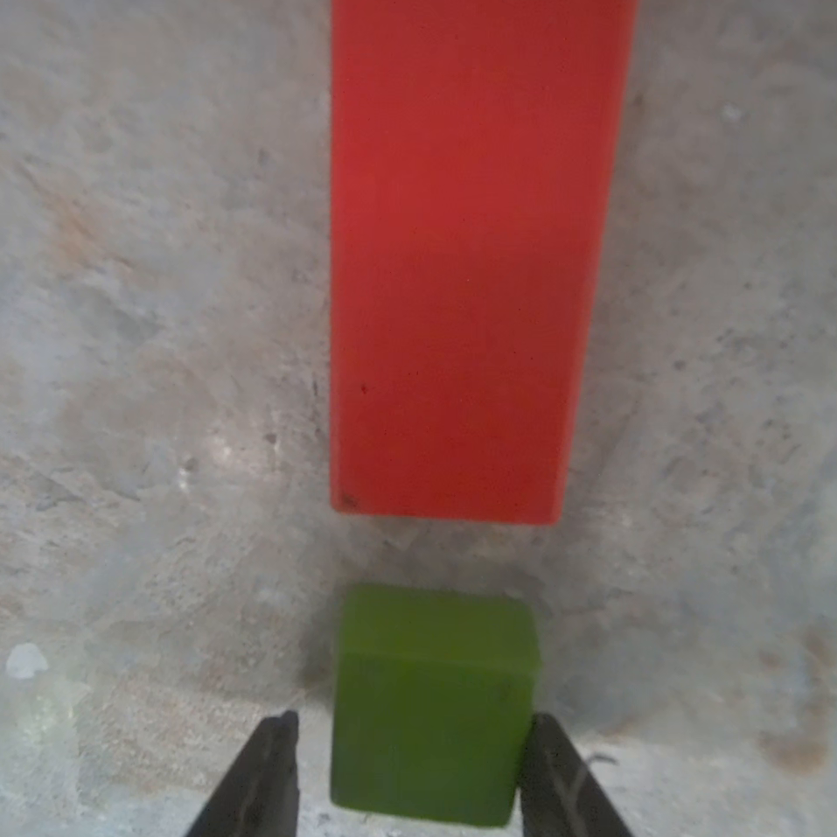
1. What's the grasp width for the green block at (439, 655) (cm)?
I'd say 3cm.
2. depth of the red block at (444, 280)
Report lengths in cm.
6cm from the camera.
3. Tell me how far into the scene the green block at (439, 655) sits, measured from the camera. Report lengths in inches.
About 3in from the camera.
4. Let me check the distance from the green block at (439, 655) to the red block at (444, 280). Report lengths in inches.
~2in
